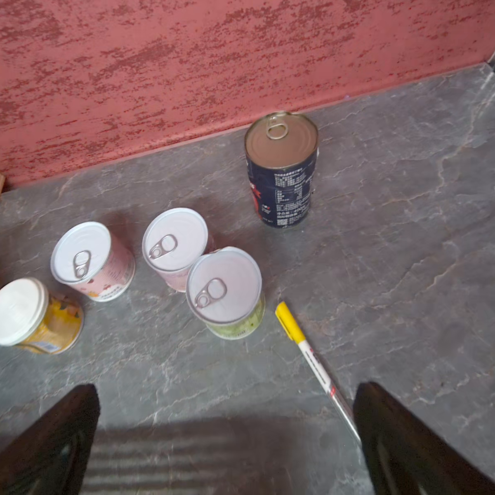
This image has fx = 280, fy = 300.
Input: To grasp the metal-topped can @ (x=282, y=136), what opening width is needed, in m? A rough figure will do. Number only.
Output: 0.07
